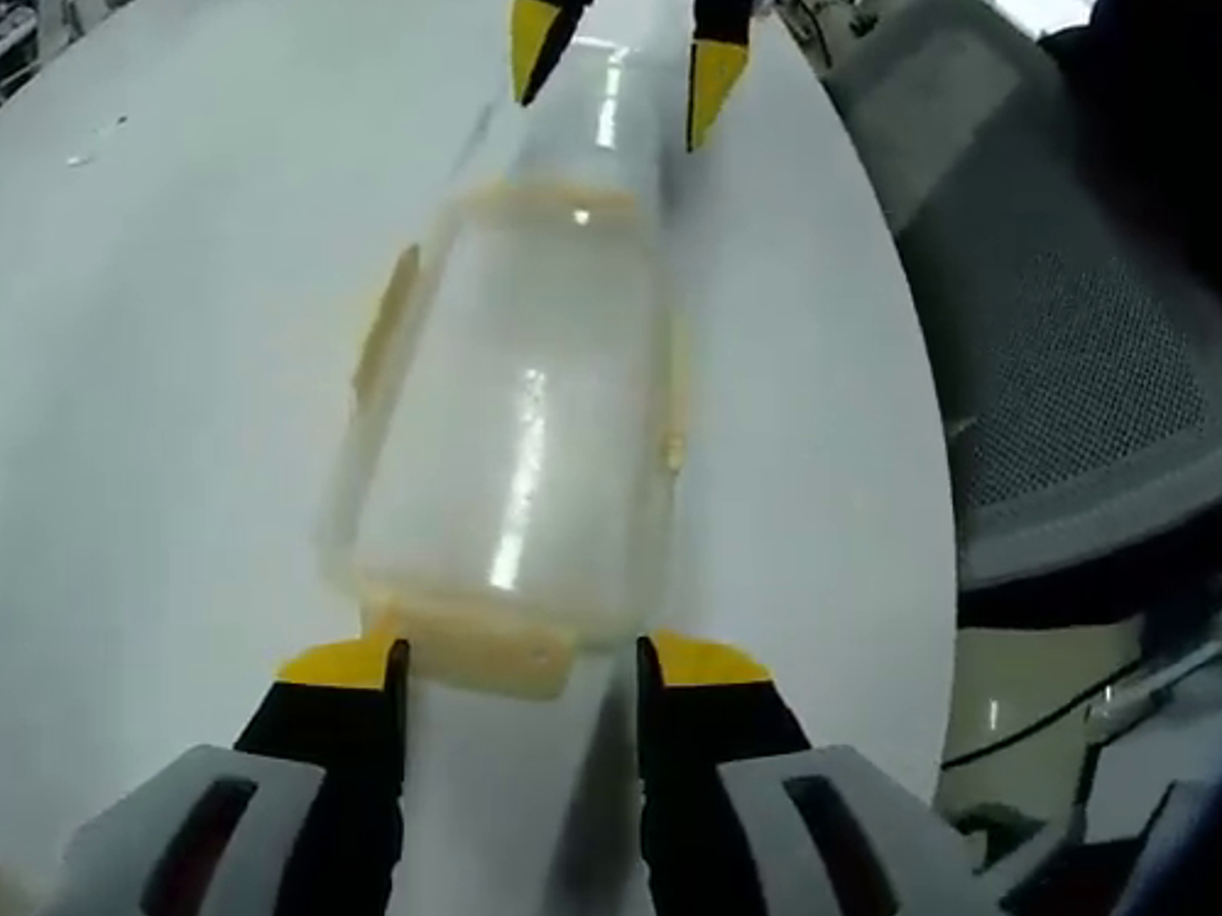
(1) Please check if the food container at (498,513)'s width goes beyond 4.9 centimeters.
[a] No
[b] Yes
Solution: [b] Yes
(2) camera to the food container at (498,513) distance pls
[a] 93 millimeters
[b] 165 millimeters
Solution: [b] 165 millimeters
